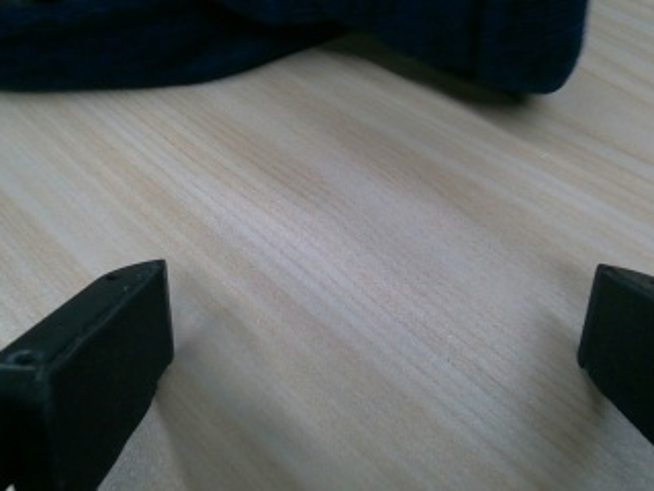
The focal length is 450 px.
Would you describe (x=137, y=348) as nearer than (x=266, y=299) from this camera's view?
Yes

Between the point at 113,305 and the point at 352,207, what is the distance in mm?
68

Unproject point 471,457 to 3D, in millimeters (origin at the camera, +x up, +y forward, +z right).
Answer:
(-43, 91, 30)

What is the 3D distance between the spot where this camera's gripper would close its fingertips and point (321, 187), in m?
0.026

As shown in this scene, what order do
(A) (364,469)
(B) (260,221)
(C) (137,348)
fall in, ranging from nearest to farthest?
(C) (137,348) → (A) (364,469) → (B) (260,221)

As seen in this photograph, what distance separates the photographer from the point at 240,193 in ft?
0.395

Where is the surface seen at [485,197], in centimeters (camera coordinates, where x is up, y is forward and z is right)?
(1.3, 11.9, 4.3)

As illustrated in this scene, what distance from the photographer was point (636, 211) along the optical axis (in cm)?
11.6

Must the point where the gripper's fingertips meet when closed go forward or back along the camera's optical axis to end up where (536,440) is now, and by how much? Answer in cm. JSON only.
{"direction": "back", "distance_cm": 2.0}

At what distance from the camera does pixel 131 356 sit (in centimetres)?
6.8

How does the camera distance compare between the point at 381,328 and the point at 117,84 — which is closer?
the point at 381,328

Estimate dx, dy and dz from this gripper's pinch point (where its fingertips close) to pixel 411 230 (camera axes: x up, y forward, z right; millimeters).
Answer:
(10, 2, 12)

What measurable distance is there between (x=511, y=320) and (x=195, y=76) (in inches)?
4.57

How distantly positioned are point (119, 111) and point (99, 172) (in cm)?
2.3

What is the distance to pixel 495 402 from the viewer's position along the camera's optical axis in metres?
0.095

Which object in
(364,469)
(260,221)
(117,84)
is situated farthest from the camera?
(117,84)

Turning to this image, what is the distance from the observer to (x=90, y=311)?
0.062 meters

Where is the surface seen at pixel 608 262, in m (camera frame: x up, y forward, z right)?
(-0.004, 0.110, 0.070)

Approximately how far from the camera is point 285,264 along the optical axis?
11.1cm

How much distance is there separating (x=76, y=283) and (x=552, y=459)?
0.115 meters

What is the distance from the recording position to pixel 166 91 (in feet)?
0.453

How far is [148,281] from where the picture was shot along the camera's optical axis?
7.2cm

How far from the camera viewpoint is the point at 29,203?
0.120 meters

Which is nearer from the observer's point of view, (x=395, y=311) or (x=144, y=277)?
(x=144, y=277)

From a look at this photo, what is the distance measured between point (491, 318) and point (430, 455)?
3.4 cm

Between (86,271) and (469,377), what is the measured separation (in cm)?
9.5

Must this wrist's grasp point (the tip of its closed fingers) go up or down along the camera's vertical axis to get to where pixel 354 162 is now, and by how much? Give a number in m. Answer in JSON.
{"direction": "up", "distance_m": 0.030}
